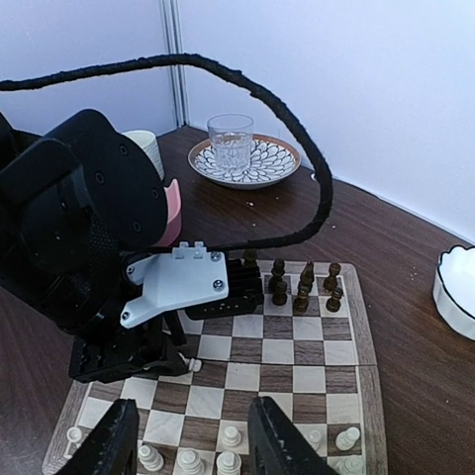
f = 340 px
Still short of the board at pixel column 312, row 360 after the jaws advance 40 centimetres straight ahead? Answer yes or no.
No.
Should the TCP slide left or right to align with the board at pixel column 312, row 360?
Right for the board at pixel column 312, row 360.
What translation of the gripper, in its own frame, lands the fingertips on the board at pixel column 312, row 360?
Shift 11.4 centimetres to the right, 13.6 centimetres down and 15.3 centimetres forward.
